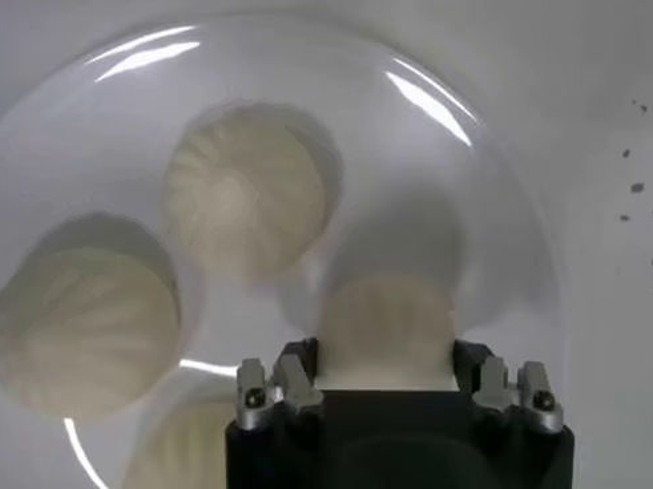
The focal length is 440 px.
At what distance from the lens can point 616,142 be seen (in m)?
0.252

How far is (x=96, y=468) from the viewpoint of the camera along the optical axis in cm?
23.3

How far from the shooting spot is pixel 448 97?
0.760 ft

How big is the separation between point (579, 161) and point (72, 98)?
0.279 metres

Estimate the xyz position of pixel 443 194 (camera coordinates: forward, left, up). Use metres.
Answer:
(0.237, -0.065, 0.028)

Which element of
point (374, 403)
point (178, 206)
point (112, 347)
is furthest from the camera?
point (178, 206)

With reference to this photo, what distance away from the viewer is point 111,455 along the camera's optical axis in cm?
23.4

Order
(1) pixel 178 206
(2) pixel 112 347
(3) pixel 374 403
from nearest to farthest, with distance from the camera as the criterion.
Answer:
(3) pixel 374 403, (2) pixel 112 347, (1) pixel 178 206

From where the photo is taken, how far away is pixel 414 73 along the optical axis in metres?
0.229

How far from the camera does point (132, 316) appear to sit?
213mm

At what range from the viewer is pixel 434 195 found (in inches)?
9.35

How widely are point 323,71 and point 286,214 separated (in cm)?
7.9

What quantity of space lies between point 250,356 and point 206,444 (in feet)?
0.156

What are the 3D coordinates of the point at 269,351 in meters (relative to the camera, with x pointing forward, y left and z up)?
(0.239, 0.030, -0.058)

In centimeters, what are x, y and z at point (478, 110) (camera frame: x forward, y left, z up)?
(25.1, -9.0, 7.9)

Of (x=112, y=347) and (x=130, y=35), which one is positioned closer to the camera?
(x=112, y=347)

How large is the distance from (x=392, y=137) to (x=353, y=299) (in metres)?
0.091

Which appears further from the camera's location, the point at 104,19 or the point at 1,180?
the point at 104,19

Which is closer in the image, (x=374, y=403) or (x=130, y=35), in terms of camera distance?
(x=374, y=403)

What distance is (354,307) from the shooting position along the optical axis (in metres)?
0.236

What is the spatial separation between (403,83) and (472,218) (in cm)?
8.2

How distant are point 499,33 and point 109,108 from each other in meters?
0.222

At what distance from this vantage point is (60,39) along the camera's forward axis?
0.248m
